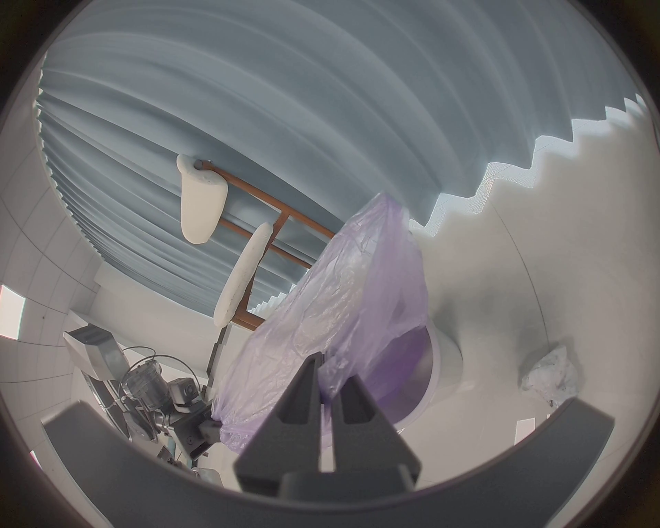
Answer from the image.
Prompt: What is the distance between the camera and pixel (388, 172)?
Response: around 435 mm

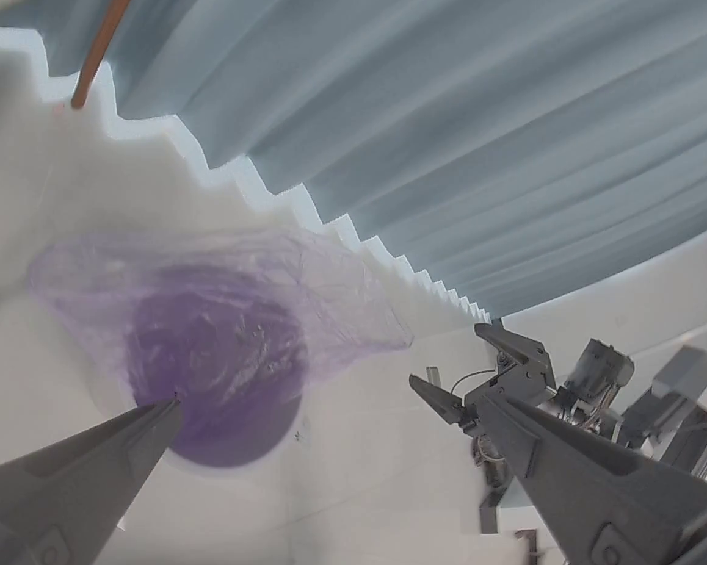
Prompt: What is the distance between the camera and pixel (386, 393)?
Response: around 954 mm

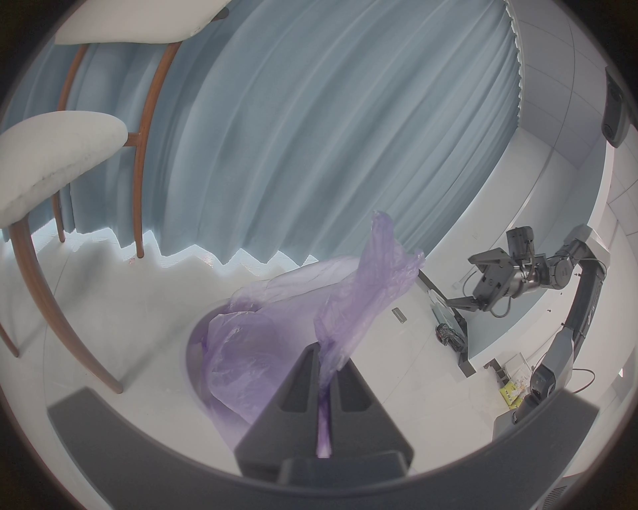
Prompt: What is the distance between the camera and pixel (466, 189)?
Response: around 1269 mm

